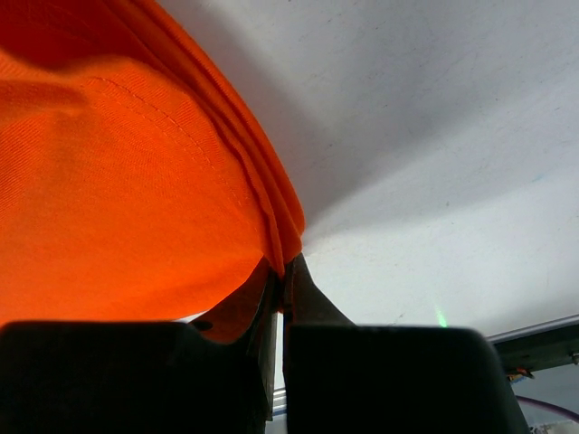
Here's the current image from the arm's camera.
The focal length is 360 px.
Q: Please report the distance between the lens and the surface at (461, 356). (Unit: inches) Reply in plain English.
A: The camera sees the surface at (461, 356) at a depth of 1.2 inches.
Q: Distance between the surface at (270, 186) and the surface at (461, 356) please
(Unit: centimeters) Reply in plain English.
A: From the surface at (270, 186) to the surface at (461, 356) it is 10.0 centimeters.
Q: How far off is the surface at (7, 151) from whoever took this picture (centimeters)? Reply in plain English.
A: The depth of the surface at (7, 151) is 10.8 centimeters.
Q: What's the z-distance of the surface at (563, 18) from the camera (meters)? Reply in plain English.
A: The surface at (563, 18) is at a depth of 0.095 meters.
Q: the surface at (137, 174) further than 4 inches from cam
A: Yep.
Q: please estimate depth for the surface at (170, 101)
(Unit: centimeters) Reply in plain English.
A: From the viewpoint of this photo, the surface at (170, 101) is 10.2 centimeters away.
